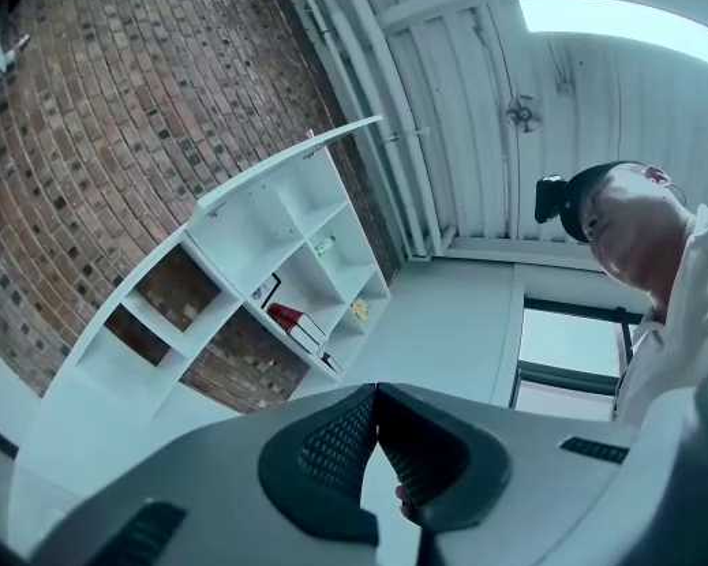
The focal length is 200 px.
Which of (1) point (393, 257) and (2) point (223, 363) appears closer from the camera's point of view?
(2) point (223, 363)

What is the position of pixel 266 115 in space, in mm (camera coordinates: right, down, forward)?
(-461, -862, 856)

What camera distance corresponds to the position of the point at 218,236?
75.3cm

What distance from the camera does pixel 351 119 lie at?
1.265 metres

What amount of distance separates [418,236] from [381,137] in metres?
0.814

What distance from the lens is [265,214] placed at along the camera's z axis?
83.9 centimetres

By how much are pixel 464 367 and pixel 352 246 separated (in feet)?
3.319

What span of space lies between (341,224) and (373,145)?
712mm

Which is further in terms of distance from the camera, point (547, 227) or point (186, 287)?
point (547, 227)

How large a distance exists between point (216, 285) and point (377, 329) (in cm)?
118.0

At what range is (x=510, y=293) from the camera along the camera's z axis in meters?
1.308

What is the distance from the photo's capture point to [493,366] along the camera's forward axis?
1037 millimetres

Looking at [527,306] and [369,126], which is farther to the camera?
[527,306]

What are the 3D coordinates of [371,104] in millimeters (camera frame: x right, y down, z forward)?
(95, -1134, 1064)

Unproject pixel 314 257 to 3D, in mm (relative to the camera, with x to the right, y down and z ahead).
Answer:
(-170, -111, 875)

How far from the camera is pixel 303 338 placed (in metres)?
0.823

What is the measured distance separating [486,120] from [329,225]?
1.332 metres

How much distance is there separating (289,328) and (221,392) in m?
0.538

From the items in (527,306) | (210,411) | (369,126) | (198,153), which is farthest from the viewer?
(527,306)

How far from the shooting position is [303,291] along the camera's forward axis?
3.658ft

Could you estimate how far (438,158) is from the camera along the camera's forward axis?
4.785 ft

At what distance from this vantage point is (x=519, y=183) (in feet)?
3.955

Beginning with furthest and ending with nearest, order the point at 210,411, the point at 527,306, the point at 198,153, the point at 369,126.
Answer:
1. the point at 527,306
2. the point at 369,126
3. the point at 210,411
4. the point at 198,153
